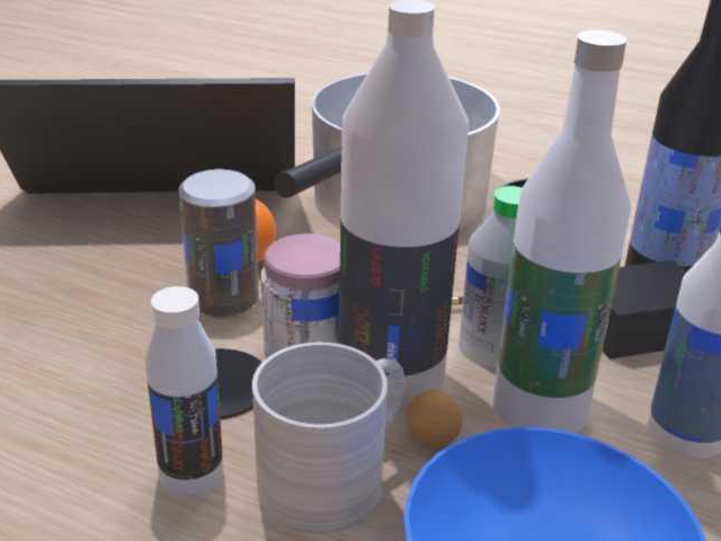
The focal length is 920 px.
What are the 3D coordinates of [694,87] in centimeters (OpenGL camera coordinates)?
(28.1, 15.4, -78.4)

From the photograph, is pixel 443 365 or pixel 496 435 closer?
pixel 496 435

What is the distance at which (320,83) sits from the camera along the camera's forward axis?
1350 mm

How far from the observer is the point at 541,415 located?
2.295 feet

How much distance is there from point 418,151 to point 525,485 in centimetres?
24.7

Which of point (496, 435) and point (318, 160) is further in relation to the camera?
point (318, 160)

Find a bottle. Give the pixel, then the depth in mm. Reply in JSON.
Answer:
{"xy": [713, 339], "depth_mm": 643}

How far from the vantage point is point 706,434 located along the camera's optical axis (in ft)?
2.246

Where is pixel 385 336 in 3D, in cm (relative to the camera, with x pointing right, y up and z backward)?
(1.9, -4.9, -68.7)

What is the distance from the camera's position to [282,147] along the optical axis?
38.37 inches

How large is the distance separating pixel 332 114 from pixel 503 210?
37.7 cm

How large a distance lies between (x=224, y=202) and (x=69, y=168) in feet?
1.001

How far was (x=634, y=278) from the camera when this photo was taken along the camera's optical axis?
0.823m

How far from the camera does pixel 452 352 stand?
801mm

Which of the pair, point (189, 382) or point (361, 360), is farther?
point (361, 360)

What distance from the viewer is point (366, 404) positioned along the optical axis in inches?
25.72

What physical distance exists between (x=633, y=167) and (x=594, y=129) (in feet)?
1.842

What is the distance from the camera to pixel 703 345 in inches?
25.54
